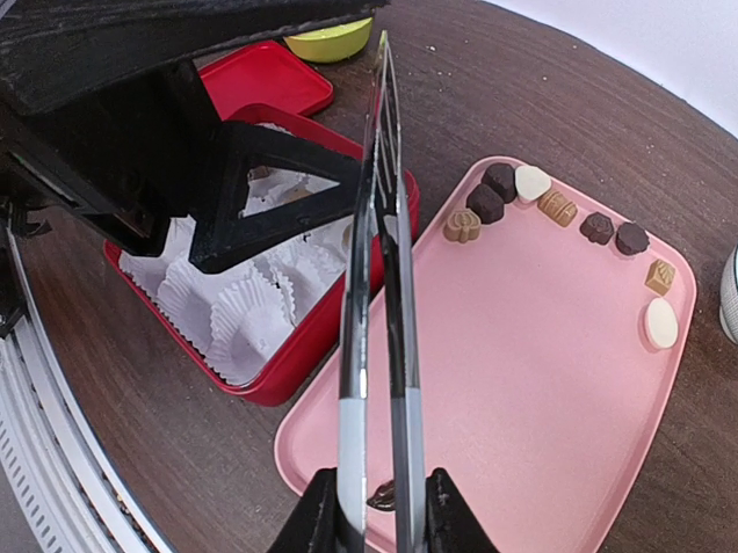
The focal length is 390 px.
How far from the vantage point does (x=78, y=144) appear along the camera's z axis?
0.07 metres

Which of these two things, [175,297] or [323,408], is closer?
[323,408]

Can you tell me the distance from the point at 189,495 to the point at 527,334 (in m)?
0.27

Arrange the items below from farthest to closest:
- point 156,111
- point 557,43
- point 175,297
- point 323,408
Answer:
1. point 557,43
2. point 175,297
3. point 323,408
4. point 156,111

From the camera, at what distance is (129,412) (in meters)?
0.26

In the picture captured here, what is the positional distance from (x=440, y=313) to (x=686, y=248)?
24.2 centimetres

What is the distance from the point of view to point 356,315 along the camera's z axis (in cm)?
8.3

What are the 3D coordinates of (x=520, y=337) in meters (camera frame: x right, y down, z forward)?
(0.105, 0.043, 0.258)

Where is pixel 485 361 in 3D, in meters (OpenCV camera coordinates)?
(0.078, 0.057, 0.254)

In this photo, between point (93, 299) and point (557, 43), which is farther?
point (557, 43)

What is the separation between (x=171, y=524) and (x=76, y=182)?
25.6 centimetres

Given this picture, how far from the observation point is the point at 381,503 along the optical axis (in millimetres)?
216

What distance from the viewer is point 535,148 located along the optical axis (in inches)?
13.16

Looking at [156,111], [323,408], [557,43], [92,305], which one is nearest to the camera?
[156,111]

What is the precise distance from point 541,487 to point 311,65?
473 mm

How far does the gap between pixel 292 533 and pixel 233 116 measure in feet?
1.07

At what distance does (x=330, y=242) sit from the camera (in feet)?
0.97

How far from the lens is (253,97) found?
0.40 meters

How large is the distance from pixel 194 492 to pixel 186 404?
0.216 ft

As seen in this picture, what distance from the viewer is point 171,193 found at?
130 millimetres

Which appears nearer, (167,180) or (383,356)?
(167,180)

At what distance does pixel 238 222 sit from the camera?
14.3cm

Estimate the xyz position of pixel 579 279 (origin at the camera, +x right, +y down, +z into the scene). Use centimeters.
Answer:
(16.1, 0.3, 27.2)
